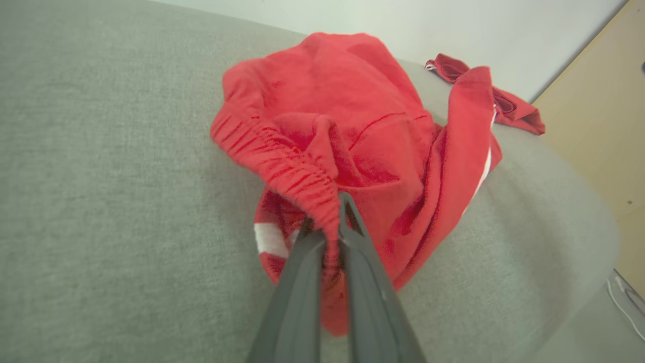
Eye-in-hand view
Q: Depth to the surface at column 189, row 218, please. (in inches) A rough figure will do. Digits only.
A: 5
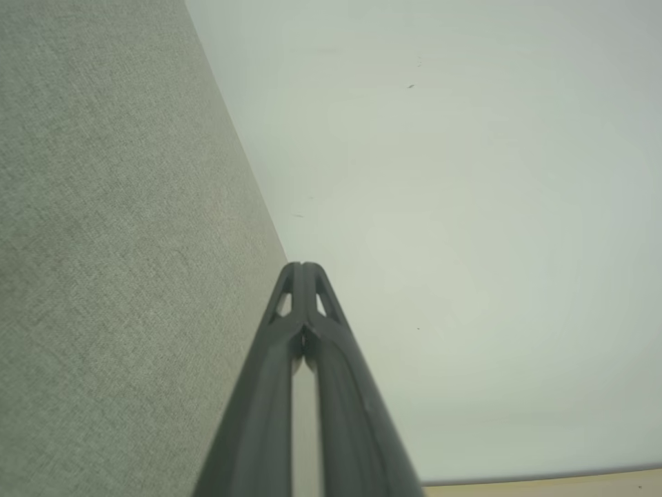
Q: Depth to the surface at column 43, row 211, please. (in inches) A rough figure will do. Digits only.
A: 5
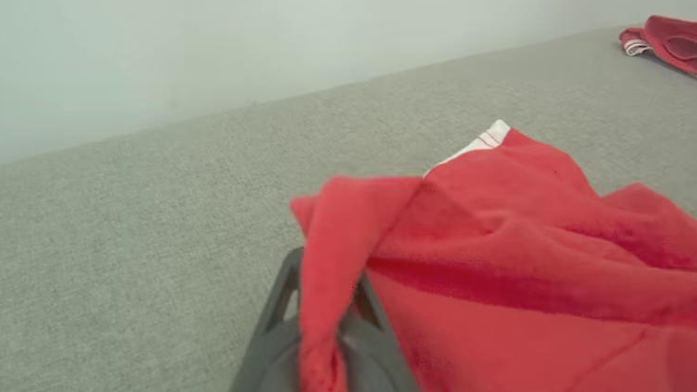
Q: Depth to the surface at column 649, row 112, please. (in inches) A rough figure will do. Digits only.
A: 14
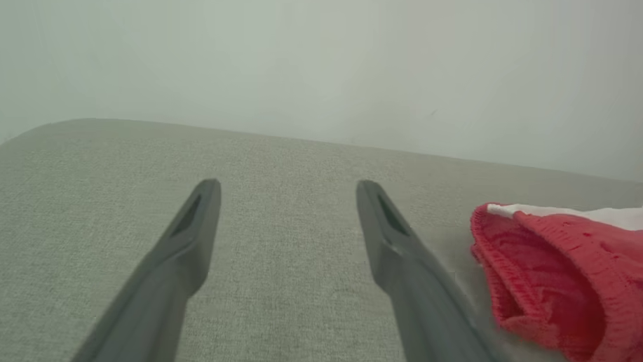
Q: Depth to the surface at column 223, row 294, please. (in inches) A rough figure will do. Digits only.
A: 8
